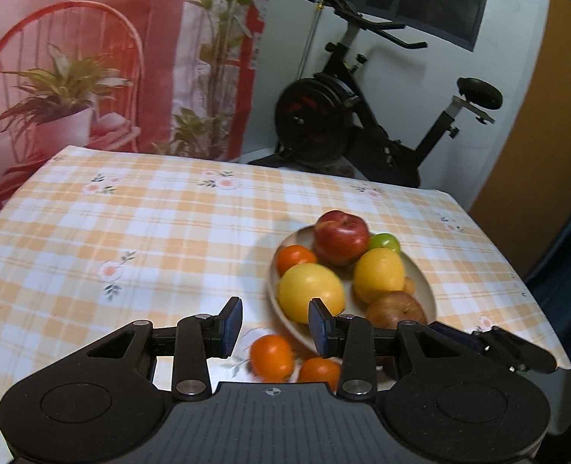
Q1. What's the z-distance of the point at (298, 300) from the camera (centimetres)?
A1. 23.4 centimetres

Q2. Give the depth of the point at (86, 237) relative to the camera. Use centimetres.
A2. 27.7 centimetres

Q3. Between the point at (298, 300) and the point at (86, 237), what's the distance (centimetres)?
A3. 25.8 centimetres

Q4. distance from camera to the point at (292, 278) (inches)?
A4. 9.5 inches

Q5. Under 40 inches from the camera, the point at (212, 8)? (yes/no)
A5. yes

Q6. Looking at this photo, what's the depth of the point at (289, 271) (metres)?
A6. 0.248 metres

